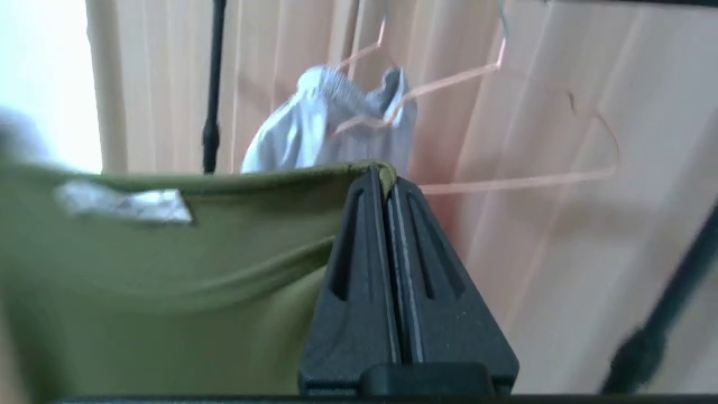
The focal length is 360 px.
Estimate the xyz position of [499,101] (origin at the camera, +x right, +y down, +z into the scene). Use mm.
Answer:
(239, -168, 605)

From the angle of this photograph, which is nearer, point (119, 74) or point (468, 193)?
point (468, 193)

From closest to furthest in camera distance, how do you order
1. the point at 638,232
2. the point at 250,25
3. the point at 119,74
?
the point at 638,232
the point at 250,25
the point at 119,74

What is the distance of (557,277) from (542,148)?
23.5cm

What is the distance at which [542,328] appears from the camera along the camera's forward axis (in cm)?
68.9

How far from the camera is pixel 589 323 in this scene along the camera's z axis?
2.093 ft

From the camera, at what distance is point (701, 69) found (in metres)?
0.471

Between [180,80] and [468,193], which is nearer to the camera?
[468,193]

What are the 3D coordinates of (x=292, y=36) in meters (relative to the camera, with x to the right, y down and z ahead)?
(-0.132, -0.340, 0.746)

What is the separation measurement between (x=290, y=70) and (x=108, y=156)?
929mm

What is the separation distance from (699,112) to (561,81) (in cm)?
17.6

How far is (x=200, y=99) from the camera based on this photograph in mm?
975

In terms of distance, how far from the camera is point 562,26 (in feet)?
1.733

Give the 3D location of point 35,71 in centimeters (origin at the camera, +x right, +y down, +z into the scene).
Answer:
(-110.4, -45.0, 124.1)

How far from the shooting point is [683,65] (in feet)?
1.571

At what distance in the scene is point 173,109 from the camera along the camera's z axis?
1.020 metres

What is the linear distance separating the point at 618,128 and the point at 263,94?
26.94 inches

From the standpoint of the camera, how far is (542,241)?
0.642 meters

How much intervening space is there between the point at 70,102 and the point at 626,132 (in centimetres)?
156.8

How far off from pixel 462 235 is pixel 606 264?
24.0 cm

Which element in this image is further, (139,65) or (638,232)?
(139,65)

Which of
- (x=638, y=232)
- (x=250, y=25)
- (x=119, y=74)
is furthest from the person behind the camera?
(x=119, y=74)

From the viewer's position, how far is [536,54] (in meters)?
0.557
